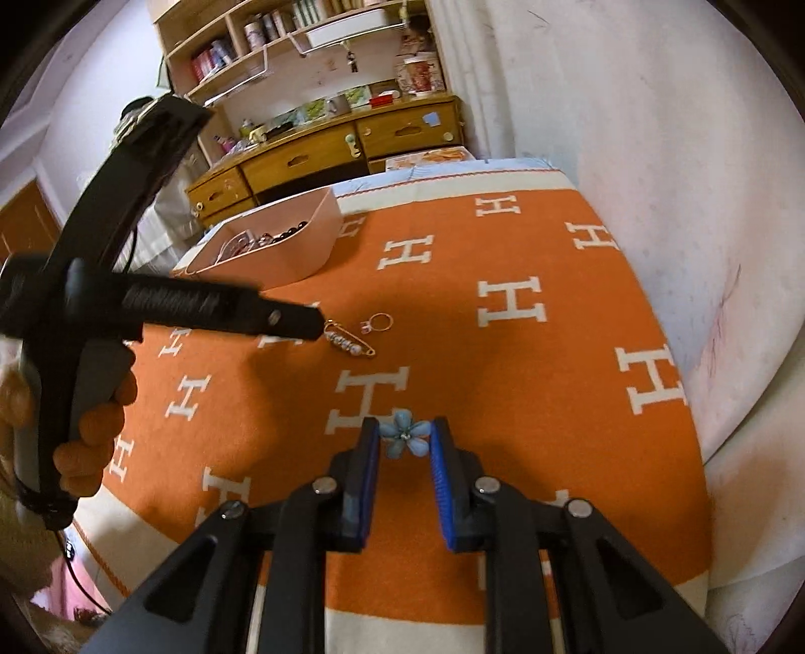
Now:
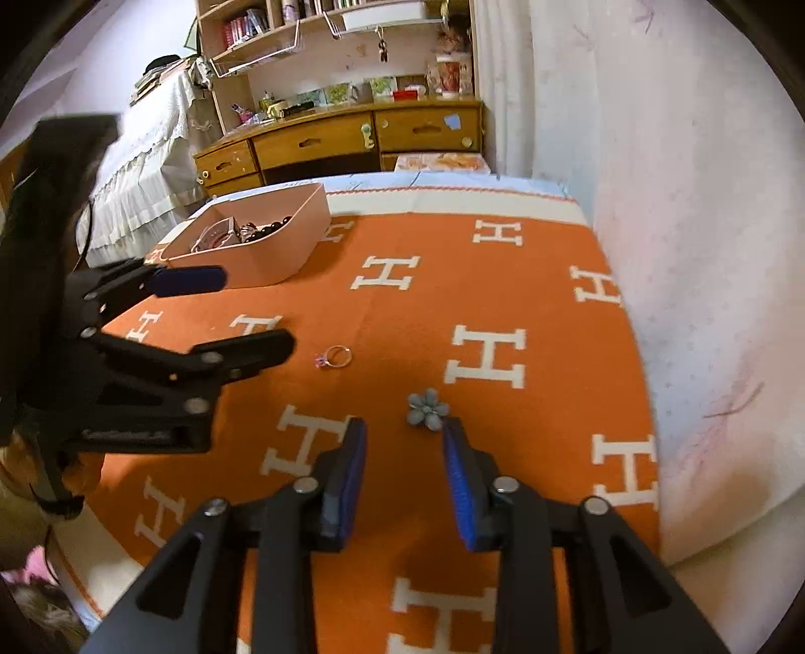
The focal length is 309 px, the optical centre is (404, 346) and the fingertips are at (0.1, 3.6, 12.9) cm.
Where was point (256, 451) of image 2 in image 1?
[319, 415]
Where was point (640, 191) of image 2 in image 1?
[612, 146]
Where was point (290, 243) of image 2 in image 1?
[313, 239]
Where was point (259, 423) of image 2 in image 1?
[318, 391]
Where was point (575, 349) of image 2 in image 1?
[584, 286]
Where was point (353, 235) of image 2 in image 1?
[368, 228]
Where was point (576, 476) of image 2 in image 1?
[607, 383]
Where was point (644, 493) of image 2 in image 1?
[671, 391]
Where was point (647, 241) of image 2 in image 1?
[627, 188]
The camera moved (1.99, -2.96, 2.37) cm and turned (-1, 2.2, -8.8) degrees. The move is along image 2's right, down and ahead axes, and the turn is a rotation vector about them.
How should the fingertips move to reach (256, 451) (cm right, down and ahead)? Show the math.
In image 1: (319, 415)
Lens distortion: too large to triangulate
Estimated depth ≈ 15.3 cm
Right of the camera ≈ -8.4 cm
Down from the camera ≈ 6.0 cm
From the fingertips = (right, down, depth) - fingertips = (-8.4, 6.0, 15.3) - (0.1, 3.6, 12.9) = (-8.5, 2.4, 2.4) cm
Between the fingers? no
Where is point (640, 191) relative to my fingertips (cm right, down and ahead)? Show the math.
In image 1: (612, 146)
Lens distortion: too large to triangulate
Estimated depth ≈ 15.5 cm
Right of the camera ≈ 17.5 cm
Down from the camera ≈ -11.4 cm
From the fingertips = (right, down, depth) - fingertips = (17.5, -11.4, 15.5) - (0.1, 3.6, 12.9) = (17.4, -15.0, 2.6) cm
Between the fingers? no
